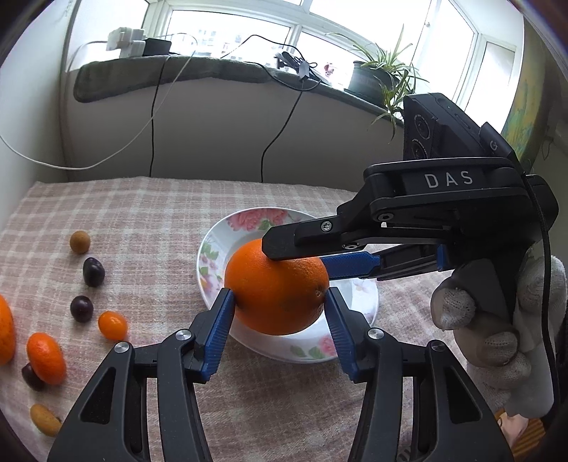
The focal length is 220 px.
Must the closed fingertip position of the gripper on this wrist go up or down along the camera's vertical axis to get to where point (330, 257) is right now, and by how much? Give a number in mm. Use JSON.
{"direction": "up", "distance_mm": 19}

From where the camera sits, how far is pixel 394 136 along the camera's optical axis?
1.670 feet

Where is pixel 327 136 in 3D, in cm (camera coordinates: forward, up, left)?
(45.9, 23.1, -10.9)

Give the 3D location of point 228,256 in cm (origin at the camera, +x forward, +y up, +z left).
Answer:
(20.6, -1.9, 4.9)

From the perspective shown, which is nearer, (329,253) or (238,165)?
(329,253)

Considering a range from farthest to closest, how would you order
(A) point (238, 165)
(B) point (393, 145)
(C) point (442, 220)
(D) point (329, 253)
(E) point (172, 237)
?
1. (B) point (393, 145)
2. (A) point (238, 165)
3. (E) point (172, 237)
4. (D) point (329, 253)
5. (C) point (442, 220)

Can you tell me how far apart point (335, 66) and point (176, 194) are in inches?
47.67

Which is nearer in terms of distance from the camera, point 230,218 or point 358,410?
point 358,410

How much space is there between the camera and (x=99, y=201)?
0.735 feet

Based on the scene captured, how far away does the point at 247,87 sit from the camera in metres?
0.343

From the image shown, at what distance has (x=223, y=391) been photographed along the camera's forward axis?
5.03 inches

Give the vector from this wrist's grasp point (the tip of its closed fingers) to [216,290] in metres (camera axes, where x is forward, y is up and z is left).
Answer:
(0.035, -0.008, 0.050)

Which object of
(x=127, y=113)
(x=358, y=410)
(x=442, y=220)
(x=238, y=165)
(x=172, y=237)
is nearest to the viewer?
(x=442, y=220)

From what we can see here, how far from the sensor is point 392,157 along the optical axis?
558 mm

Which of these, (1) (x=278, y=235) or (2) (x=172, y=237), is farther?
(2) (x=172, y=237)

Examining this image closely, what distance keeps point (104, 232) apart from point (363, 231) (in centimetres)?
26.2

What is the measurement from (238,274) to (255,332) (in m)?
0.058

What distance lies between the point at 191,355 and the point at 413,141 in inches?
7.05

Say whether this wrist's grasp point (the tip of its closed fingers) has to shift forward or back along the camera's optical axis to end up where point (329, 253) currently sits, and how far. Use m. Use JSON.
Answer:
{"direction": "back", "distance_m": 0.030}

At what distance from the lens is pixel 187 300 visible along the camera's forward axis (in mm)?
178

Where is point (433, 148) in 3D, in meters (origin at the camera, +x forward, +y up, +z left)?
(0.101, 0.054, -0.094)

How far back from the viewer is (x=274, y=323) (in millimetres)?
115

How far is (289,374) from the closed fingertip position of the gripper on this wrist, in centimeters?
8.0

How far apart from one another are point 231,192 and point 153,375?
0.940 ft

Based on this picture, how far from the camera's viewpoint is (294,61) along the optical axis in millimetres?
420

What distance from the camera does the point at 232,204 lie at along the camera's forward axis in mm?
298

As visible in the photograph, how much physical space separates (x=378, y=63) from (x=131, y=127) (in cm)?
59.4
